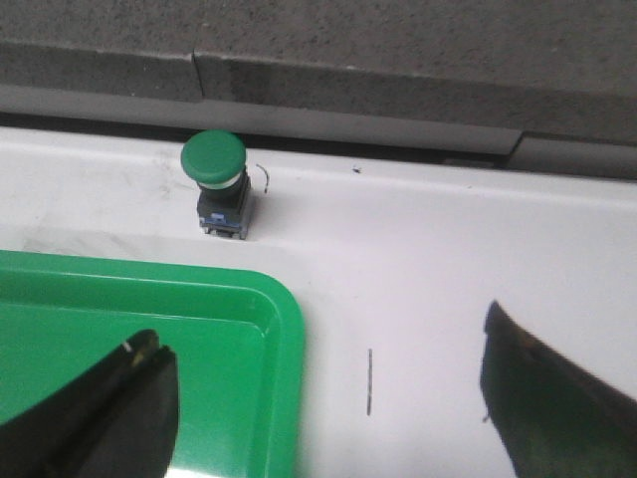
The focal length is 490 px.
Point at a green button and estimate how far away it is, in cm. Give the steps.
Position in the image: (213, 154)
Edge pixels: (181, 158), (245, 158)
Span in pixels = 245 - 181 = 64 px
Real span ~ 3.6 cm
Depth = focal length * real span / span in pixels = 490 * 3.6 / 64 = 27.6 cm
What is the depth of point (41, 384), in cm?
28.4
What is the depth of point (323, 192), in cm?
36.1
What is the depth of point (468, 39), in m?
0.32
